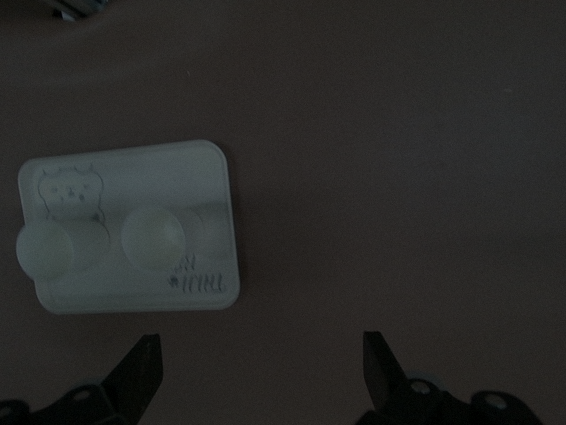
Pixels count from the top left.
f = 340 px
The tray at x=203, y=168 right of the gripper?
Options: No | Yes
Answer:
No
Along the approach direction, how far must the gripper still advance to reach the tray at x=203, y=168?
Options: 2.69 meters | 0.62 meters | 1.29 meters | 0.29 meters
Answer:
0.29 meters
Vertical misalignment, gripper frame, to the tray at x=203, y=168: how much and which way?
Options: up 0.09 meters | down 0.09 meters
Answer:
up 0.09 meters
